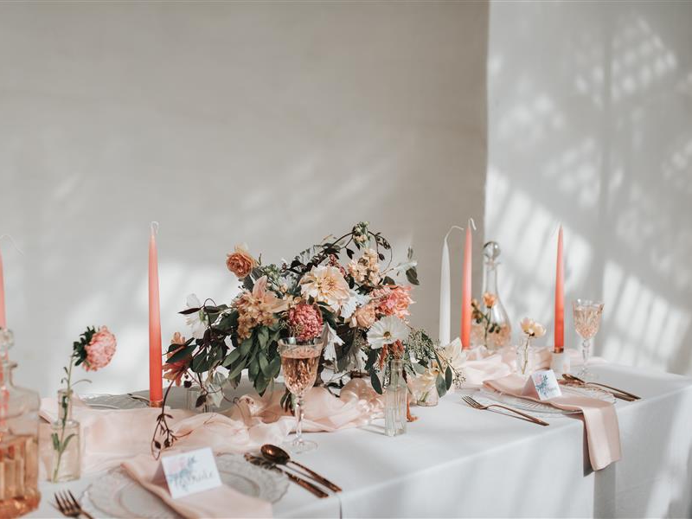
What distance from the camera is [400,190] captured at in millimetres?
3538

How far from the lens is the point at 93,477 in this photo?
3.60 ft

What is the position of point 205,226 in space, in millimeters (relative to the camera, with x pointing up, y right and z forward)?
(154, -651, 3043)

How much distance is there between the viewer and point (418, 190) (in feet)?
11.7

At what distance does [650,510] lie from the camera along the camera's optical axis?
1623 millimetres

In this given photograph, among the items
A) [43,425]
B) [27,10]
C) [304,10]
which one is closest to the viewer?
[43,425]

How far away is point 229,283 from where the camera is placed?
315cm

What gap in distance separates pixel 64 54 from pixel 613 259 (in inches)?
113

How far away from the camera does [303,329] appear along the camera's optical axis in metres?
1.25

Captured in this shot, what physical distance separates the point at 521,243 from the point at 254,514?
8.20 ft

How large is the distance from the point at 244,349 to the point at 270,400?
0.16 m

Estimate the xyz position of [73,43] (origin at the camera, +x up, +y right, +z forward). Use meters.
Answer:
(0.90, -1.14, 2.73)

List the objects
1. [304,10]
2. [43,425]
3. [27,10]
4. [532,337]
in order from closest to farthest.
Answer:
[43,425] → [532,337] → [27,10] → [304,10]

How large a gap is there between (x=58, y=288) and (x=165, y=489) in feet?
6.42

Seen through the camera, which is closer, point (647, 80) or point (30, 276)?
point (30, 276)

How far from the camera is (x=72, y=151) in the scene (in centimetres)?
273

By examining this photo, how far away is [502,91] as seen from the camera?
309 centimetres

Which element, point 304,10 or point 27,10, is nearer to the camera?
point 27,10

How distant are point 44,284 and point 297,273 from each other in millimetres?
1687

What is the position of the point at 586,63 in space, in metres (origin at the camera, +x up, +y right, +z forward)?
(0.99, 1.22, 3.37)

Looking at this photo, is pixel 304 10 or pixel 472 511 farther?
pixel 304 10

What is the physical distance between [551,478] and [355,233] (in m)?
0.66

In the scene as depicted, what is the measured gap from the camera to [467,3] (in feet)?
11.0
